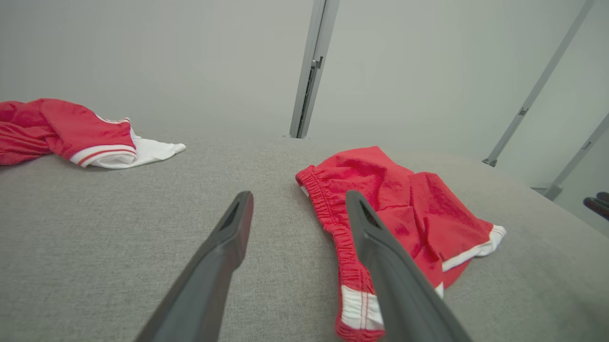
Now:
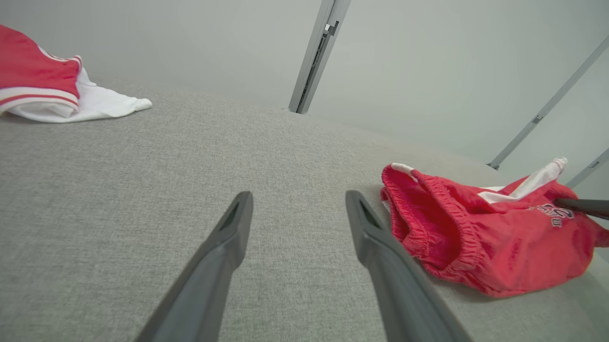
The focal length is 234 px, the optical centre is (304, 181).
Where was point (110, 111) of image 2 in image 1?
[158, 155]
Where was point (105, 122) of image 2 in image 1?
[156, 164]
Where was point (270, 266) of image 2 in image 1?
[290, 247]
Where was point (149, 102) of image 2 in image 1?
[184, 146]
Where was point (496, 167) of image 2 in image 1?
[494, 162]
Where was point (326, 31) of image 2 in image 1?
[314, 64]
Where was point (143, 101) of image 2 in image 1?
[179, 145]
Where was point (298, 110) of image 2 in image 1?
[298, 135]
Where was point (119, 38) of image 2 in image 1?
[140, 96]
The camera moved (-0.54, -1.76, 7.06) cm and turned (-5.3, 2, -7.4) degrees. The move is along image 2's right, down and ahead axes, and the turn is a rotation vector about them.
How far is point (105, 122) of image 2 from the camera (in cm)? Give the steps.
In image 1: (156, 164)
Lens distortion: too large to triangulate
Depth by eye ≈ 21.3 cm
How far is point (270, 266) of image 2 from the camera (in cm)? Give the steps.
In image 1: (290, 247)
Lens distortion: small
With the camera's turn undone = (290, 247) rotated by (5.3, -2, 7.4) degrees = (275, 222)
Parallax in y = 222 - 266 = -44 px
Pixels from centre = 222 - 181 = 41 px
Depth = (focal length · move down - pixels from centre · move ahead) / parallax = (234 · (-1.76) - 41 · 7.06) / (-44) = (-411.84 - 289.46) / (-44) = -701.3 / (-44) = 15.9 cm
